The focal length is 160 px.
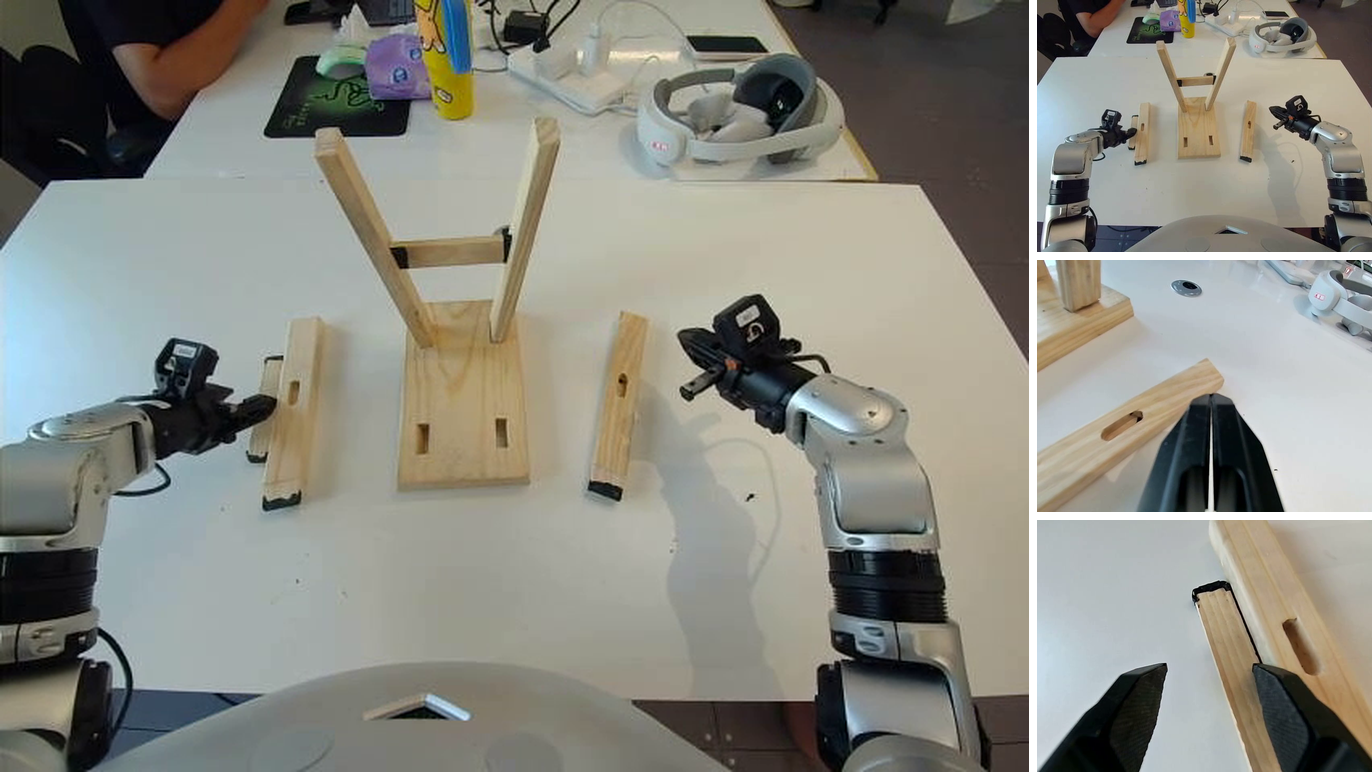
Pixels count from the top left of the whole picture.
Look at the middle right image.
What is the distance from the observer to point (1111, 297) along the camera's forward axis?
7.87 inches

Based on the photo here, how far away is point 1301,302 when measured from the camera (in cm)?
40.5

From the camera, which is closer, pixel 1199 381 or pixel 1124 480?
pixel 1124 480

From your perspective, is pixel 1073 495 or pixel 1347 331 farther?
pixel 1347 331

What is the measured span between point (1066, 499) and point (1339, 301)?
46.9 cm

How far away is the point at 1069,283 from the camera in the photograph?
0.150 meters

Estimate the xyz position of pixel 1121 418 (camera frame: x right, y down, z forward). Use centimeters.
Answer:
(-6.7, 1.9, 12.5)

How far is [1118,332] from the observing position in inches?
8.01

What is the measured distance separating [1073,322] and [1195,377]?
0.455 feet

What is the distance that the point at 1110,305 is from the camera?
192 millimetres

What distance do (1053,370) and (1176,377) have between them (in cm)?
12.3

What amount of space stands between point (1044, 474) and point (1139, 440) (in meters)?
0.058

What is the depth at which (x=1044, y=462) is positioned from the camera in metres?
0.101

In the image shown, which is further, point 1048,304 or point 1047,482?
point 1048,304

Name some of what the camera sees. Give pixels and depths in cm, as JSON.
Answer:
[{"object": "round grommet", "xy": [1189, 286], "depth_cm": 31.1}]

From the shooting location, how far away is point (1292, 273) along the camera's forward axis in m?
0.463

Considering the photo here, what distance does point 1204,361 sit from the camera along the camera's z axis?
182 mm

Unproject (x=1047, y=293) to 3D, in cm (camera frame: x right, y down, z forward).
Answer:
(-18.7, -11.8, 18.1)
